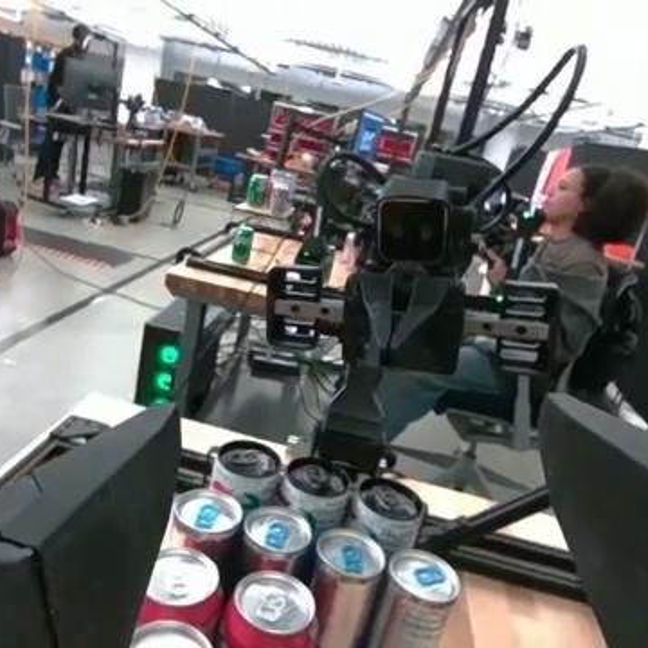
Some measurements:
Q1. Do we move right or left to line up with the red can located at <207, 512>?
A1. Hmm, left.

Q2. Give the distance from the end effector fingertips to the silver-and-red can located at <276, 530>. In m, please.
A2. Looks like 0.358 m.

Q3. Point the gripper at the red can located at <207, 512>: going by the camera picture, up or down?
A3. Go down.

